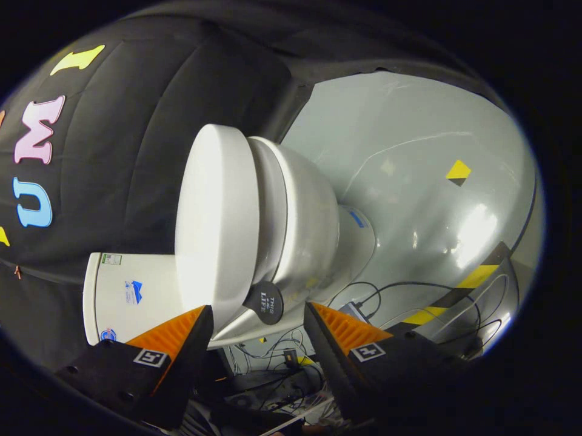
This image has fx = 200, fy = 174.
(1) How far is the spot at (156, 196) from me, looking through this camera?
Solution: The spot at (156, 196) appears at a camera distance of 73.5 cm.
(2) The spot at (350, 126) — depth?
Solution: The spot at (350, 126) has a depth from the camera of 53.9 cm.
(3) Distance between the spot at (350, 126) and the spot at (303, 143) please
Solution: The distance of the spot at (350, 126) from the spot at (303, 143) is about 20.5 cm.
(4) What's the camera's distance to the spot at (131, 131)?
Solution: The camera is separated from the spot at (131, 131) by 49.9 cm.
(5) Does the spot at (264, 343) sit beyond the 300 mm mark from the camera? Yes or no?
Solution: yes
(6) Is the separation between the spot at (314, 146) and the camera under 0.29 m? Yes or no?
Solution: no
